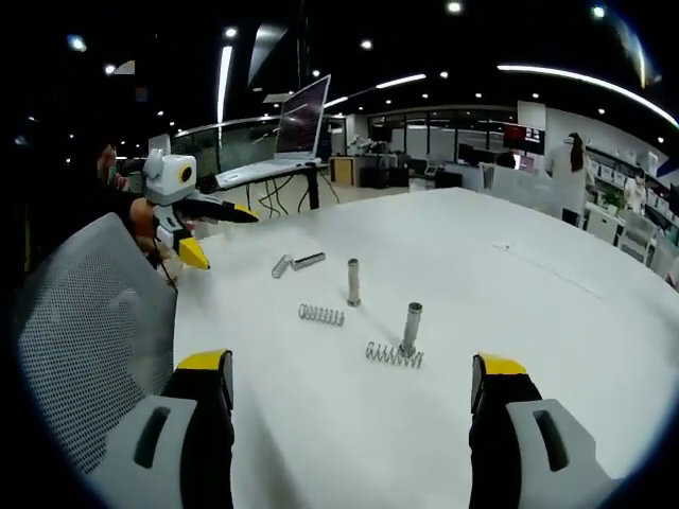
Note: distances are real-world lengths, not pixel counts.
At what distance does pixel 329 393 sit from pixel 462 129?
6056 mm

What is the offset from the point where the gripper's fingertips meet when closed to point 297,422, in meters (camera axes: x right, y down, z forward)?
(-0.043, 0.066, 0.012)

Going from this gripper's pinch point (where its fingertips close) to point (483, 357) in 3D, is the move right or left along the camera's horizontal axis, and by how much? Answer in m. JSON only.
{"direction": "right", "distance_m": 0.065}

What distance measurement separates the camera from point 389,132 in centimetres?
458.0

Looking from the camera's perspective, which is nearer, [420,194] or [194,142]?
[420,194]

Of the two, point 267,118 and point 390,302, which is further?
point 267,118

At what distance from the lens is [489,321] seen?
222 millimetres

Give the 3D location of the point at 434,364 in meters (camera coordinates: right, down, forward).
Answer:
(0.080, 0.099, 0.183)

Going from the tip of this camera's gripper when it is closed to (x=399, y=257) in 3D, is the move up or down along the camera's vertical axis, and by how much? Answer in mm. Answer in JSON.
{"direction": "up", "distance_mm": 64}

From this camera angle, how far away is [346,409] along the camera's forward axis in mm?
149

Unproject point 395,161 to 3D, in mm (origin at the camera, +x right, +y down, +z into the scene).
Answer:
(1110, -2288, 4891)

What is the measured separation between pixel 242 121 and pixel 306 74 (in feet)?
18.38

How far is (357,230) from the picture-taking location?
0.50m

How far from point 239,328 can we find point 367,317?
0.15m

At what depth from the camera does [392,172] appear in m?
4.84

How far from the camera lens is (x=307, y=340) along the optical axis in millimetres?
219

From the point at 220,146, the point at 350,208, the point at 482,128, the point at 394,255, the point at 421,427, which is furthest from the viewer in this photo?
the point at 220,146

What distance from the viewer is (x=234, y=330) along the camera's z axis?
0.23 metres

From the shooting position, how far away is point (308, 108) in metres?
0.53

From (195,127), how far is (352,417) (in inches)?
262.05

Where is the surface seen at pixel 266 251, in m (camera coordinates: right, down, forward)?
(-0.158, -0.013, 0.416)

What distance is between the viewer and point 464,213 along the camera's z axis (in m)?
0.62

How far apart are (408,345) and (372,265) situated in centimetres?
17.7

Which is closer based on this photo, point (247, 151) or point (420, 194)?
point (420, 194)

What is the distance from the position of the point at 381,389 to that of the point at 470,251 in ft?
1.07

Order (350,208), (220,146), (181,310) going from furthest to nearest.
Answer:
1. (220,146)
2. (350,208)
3. (181,310)

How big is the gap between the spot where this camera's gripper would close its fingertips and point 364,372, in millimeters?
70
